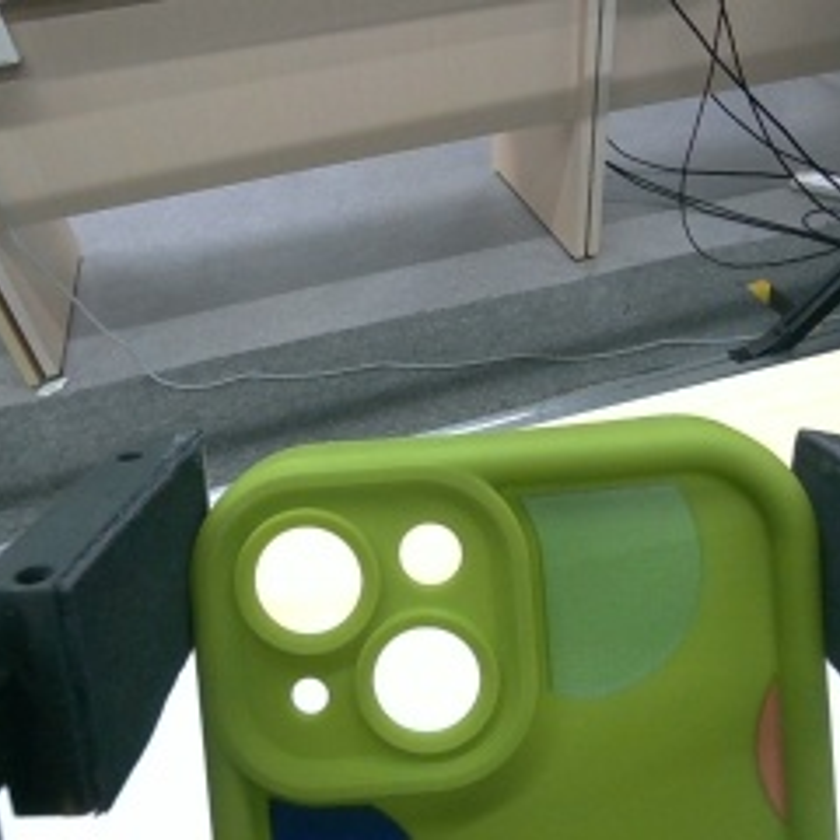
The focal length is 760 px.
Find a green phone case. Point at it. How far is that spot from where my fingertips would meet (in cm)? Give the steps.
Where the fingertips would meet: at (497, 471), depth ~ 11.4 cm
Green phone case: at (509, 607), depth ~ 8.7 cm
Forward = object depth - fingertip depth = 8.7 - 11.4 = -2.7 cm
Right of the fingertips ~ -0.1 cm
Down from the fingertips ~ 1.4 cm
Distance = sqrt(forward**2 + right**2 + down**2) = sqrt((-2.7)**2 + (-0.1)**2 + 1.4**2) = 3.0 cm
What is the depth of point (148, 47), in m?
1.271
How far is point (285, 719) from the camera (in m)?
0.088
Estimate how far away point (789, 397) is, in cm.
39.3
